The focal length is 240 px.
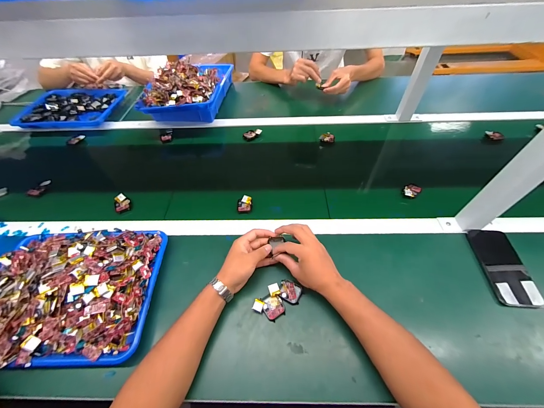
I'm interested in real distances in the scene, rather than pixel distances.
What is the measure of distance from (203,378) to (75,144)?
2.626ft

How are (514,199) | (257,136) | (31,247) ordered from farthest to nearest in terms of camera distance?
1. (257,136)
2. (31,247)
3. (514,199)

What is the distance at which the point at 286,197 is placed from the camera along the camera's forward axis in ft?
2.023

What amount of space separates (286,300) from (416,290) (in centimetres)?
24.8

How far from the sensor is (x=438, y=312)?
0.423 meters

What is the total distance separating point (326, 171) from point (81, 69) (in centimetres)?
109.3

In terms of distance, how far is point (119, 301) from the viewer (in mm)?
422

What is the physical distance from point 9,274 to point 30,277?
0.233ft

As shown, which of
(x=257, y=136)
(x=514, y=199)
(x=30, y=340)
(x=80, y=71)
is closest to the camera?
(x=30, y=340)

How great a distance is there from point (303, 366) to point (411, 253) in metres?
0.300

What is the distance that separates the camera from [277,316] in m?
0.430

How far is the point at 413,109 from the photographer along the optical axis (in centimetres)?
74.4

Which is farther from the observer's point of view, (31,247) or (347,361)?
(31,247)

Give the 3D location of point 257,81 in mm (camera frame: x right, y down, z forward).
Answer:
(-59, -512, 980)

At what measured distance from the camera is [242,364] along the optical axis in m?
0.392

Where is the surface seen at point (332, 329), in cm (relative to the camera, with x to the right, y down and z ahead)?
(10.8, 22.3, 41.7)

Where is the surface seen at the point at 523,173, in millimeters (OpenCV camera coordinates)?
(424, -51, 395)

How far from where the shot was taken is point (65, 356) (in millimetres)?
394

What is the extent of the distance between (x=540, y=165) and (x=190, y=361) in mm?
634

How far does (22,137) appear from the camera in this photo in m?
0.966

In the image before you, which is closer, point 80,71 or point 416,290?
point 416,290

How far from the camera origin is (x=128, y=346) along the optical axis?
403mm

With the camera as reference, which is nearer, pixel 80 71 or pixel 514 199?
pixel 514 199
